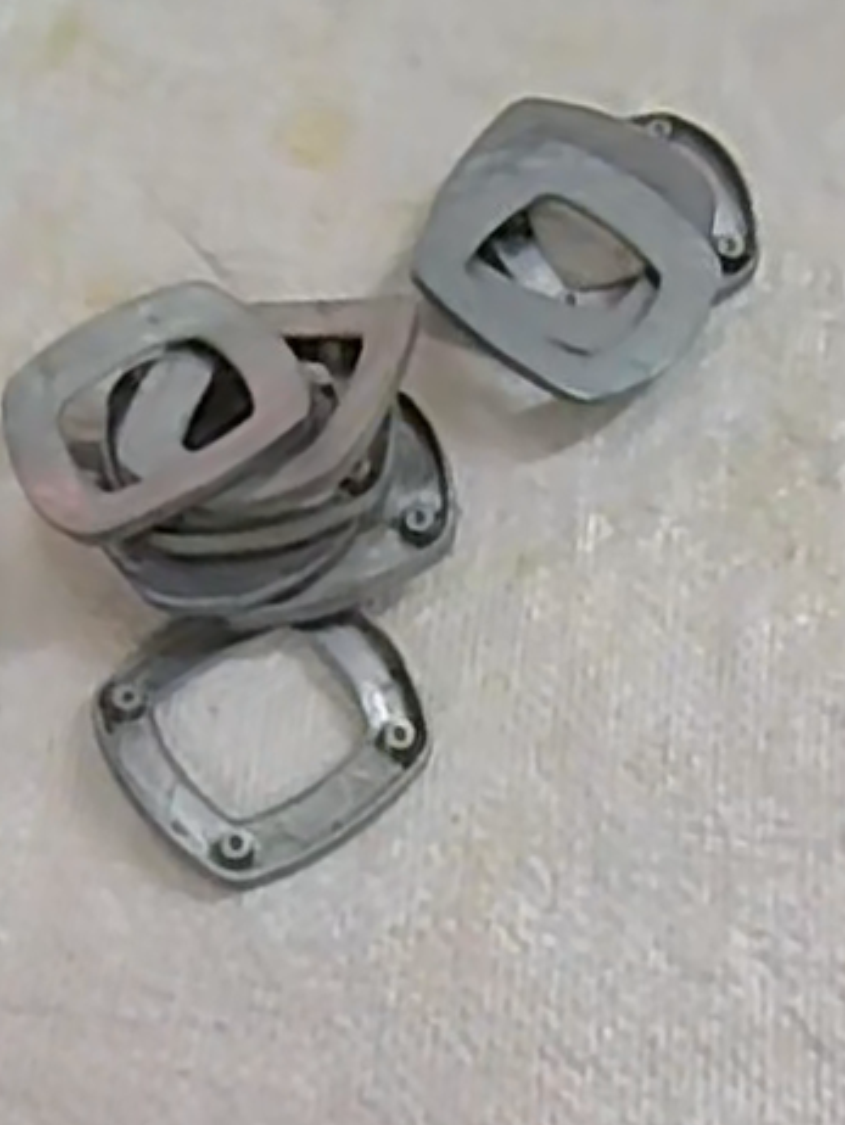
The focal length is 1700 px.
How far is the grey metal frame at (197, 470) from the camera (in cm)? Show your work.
Edge pixels: (17, 478), (281, 336)
True span ~ 6.3 cm
Apparent span = sqrt((281 - 17)**2 + (478 - 336)**2) = 300 px
Depth = focal length * true span / apparent span = 1700 * 6.3 / 300 = 35.7 cm
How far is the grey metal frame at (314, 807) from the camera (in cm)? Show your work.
Edge pixels: (96, 738), (429, 738)
True span ~ 6.7 cm
Apparent span = 429 - 96 = 333 px
Depth = focal length * true span / apparent span = 1700 * 6.7 / 333 = 34.2 cm
